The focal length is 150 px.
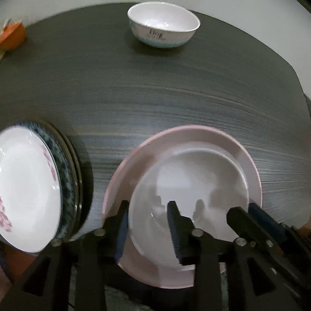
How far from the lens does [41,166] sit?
0.472 ft

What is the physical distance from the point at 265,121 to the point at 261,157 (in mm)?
71

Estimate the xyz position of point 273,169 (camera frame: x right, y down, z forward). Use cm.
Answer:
(21.5, 2.1, 20.7)

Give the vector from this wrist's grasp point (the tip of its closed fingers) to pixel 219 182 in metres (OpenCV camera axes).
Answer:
(0.068, -0.018, 0.003)

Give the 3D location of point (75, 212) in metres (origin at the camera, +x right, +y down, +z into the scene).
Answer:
(-0.093, 0.066, 0.147)

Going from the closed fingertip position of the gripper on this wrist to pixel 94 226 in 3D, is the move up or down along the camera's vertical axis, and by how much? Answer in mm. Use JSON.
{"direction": "down", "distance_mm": 47}

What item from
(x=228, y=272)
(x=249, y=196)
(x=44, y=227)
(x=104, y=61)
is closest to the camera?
(x=228, y=272)

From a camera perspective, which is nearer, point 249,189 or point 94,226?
point 249,189

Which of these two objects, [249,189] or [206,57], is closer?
[249,189]

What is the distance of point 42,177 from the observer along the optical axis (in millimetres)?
146

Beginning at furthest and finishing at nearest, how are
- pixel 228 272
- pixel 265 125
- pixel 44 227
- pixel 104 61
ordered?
pixel 265 125
pixel 104 61
pixel 44 227
pixel 228 272

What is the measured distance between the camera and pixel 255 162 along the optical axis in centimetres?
20.1

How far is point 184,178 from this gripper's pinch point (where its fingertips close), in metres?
0.040

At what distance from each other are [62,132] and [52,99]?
0.197 ft

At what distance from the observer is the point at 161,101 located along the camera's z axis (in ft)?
0.620

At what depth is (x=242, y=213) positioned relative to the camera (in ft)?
0.291

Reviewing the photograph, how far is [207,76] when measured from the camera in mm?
204

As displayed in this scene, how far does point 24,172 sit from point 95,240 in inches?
6.77

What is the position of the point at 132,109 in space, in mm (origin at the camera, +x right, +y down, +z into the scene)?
(-30, -59, 183)

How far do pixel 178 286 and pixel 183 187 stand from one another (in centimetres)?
9.5

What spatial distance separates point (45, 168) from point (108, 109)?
0.109 m

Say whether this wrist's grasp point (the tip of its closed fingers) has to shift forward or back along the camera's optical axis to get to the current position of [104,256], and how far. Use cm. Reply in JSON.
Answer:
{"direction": "back", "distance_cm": 7.2}

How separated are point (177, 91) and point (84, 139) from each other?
0.458 feet

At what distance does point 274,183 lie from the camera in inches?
8.10

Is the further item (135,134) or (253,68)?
(253,68)

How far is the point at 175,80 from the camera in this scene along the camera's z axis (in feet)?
0.640

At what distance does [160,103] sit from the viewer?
0.189 m
